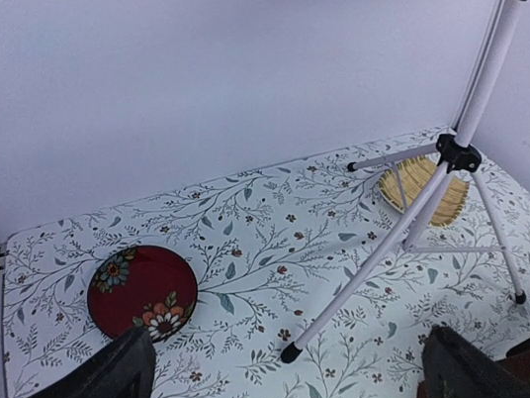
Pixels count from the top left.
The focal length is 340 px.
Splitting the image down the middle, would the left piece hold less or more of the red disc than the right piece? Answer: more
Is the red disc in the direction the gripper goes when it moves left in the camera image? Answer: yes
